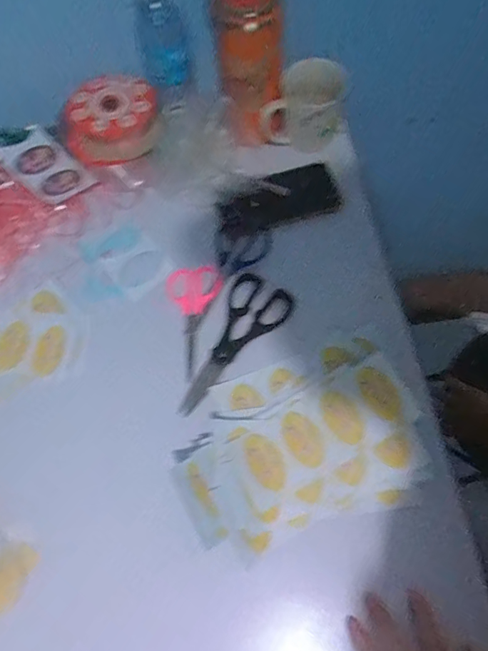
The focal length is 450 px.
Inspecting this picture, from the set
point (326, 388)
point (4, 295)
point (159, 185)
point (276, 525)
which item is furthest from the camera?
point (159, 185)

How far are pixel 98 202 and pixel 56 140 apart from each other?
0.108 meters

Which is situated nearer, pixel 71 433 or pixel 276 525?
pixel 276 525

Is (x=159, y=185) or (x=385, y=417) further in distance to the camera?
(x=159, y=185)

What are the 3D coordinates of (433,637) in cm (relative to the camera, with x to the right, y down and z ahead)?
(18.0, 29.7, 42.5)

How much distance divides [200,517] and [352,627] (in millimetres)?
180

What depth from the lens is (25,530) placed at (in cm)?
47.7

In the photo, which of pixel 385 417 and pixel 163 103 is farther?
pixel 163 103

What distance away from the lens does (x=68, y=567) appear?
0.465 metres

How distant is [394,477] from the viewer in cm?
47.3

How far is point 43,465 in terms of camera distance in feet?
1.637

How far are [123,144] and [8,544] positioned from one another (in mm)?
507

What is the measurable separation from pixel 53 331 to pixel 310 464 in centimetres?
34.7

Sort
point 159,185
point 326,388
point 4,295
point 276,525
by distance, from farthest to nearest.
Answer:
1. point 159,185
2. point 4,295
3. point 326,388
4. point 276,525

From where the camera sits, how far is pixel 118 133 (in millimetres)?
570

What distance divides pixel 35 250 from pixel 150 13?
1.057 ft

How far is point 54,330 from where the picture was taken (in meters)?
0.554

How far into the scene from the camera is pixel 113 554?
0.470 meters

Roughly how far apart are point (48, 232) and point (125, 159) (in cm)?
14.6

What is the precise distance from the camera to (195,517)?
45.2 centimetres

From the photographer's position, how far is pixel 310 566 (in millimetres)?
447

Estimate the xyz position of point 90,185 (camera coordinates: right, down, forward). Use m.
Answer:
(-0.217, -0.198, 0.631)

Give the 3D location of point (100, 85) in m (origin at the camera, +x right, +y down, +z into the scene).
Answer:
(-0.191, -0.318, 0.592)
